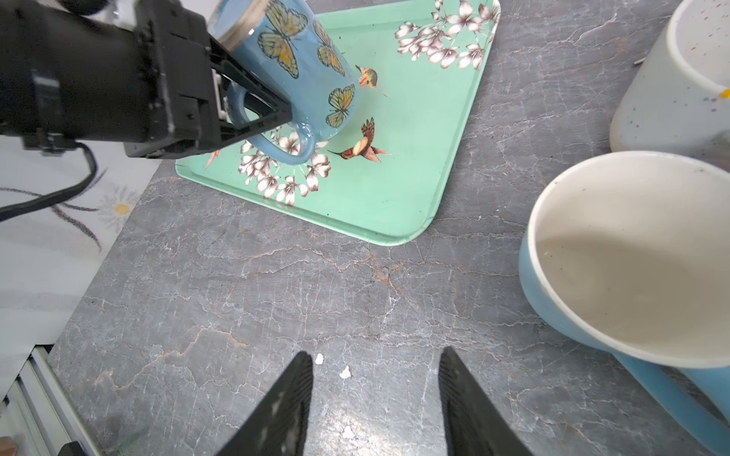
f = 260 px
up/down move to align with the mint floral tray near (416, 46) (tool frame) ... Up 0.123 m.
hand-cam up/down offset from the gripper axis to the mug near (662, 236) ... Up 0.019 m.
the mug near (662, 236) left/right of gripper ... Right.
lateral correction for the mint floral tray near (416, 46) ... Right 0.060 m.
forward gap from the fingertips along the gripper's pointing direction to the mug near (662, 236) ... 0.053 m.
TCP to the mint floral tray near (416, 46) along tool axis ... 0.327 m.
